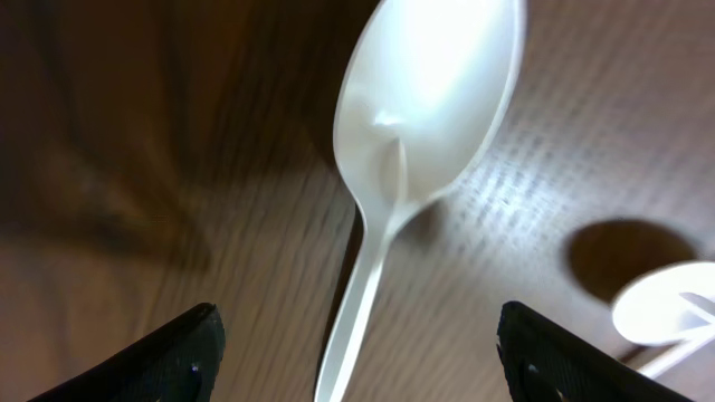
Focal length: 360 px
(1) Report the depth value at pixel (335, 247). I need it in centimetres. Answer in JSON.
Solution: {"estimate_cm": 11.0}
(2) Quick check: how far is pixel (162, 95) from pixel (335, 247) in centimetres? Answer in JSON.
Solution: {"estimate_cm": 6.1}
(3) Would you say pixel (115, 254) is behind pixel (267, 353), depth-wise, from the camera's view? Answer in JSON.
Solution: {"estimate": false}
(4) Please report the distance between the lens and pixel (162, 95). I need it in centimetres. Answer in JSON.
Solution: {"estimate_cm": 8.5}
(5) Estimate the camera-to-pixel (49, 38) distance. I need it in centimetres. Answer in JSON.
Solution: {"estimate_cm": 7.7}
